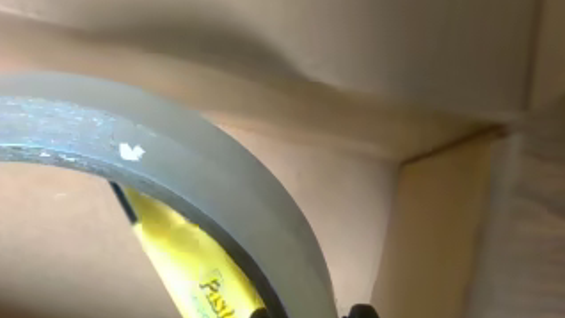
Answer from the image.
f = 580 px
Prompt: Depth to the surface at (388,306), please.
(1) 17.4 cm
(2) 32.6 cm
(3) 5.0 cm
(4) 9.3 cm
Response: (1)

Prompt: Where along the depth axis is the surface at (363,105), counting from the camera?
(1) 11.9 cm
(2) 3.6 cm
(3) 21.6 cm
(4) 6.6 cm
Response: (1)

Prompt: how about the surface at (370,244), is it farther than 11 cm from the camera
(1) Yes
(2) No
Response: (1)

